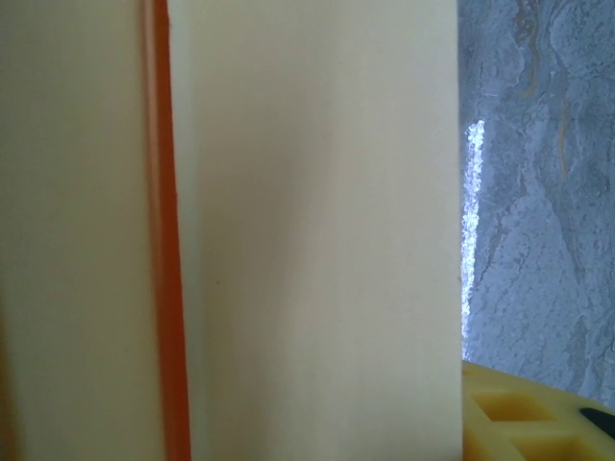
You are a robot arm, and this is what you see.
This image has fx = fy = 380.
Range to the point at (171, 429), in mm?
The depth is 53 millimeters.

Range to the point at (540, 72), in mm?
The depth is 171 millimeters.

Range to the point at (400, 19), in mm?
The depth is 50 millimeters.

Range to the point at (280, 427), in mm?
The depth is 51 millimeters.

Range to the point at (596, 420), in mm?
The depth is 59 millimeters.

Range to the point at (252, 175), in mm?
The depth is 51 millimeters.

